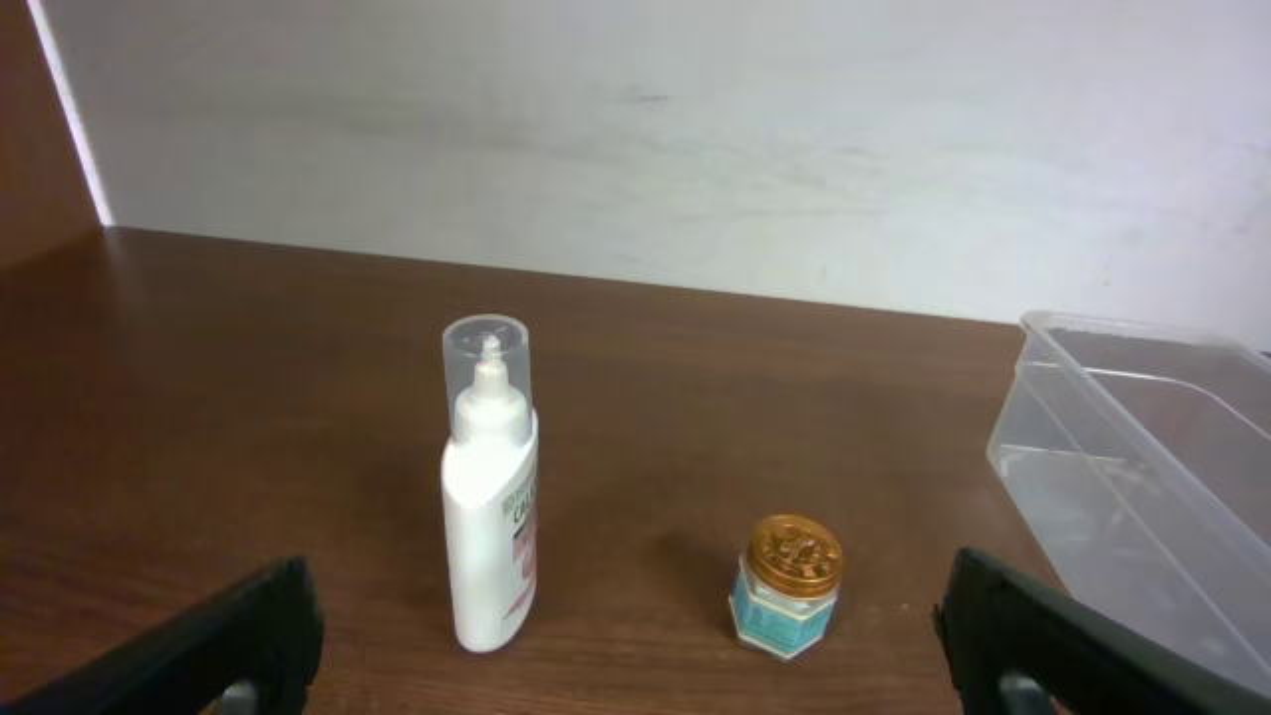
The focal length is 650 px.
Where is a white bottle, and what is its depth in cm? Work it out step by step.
Location: (491, 447)
Endpoints: (443, 483), (535, 483)
Size in pixels = 535 - 443 = 92 px
Physical size ~ 3.4 cm
Depth = focal length * physical size / size in pixels = 650 * 3.4 / 92 = 24.0 cm
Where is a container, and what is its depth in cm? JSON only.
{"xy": [1132, 443], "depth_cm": 29.4}
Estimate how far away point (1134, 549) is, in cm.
29.1
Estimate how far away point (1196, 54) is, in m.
0.510
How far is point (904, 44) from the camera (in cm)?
51.9
